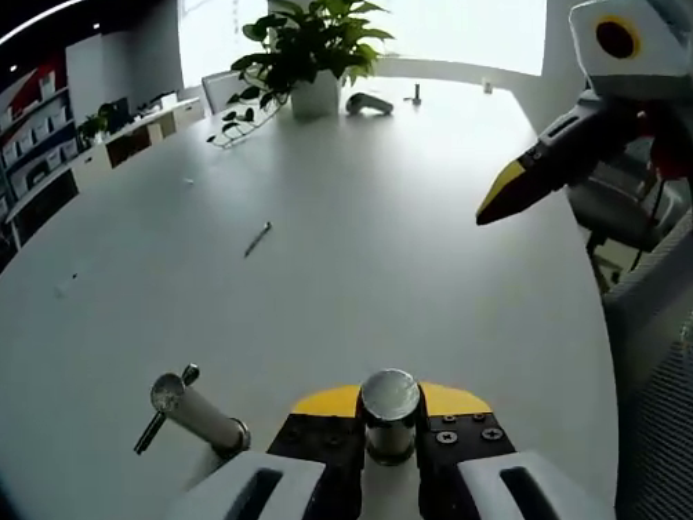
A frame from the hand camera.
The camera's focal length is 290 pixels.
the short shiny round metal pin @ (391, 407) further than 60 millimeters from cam yes
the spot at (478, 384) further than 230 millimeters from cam no
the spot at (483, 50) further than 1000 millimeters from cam yes
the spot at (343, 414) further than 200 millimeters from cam no
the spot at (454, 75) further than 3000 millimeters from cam no
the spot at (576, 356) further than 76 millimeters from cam yes
